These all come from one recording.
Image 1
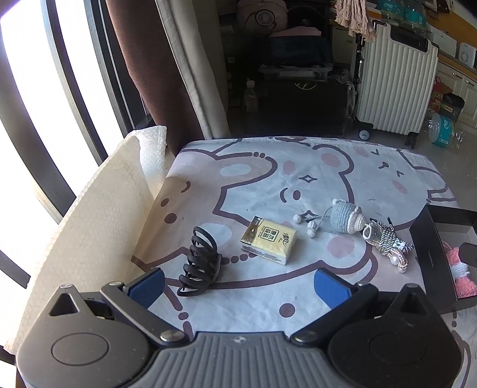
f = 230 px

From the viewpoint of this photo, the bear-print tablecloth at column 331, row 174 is 45.3 centimeters away.
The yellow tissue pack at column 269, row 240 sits 32.0 centimeters from the camera.
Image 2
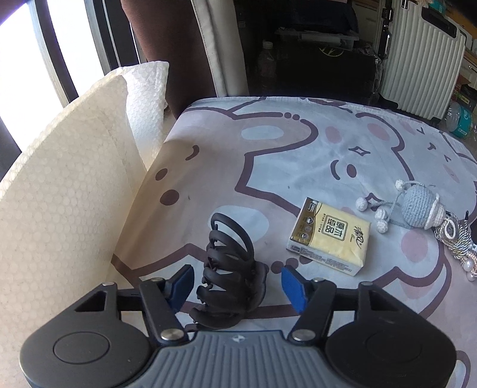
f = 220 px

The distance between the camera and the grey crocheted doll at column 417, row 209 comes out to 18.8 centimeters.
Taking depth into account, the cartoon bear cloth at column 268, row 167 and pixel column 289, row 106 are 17.0 centimeters apart.
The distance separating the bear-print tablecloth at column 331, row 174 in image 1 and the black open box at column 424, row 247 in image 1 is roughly 24.6 centimeters.
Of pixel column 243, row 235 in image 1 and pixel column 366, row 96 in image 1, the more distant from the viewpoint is pixel column 366, row 96 in image 1.
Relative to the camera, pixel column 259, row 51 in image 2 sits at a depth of 57.6 centimeters.
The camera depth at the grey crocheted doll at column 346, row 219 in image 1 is 31.8 centimeters.
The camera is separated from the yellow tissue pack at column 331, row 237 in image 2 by 18.6 centimeters.
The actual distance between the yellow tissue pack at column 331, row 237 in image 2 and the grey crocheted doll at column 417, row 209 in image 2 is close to 12.0 centimeters.
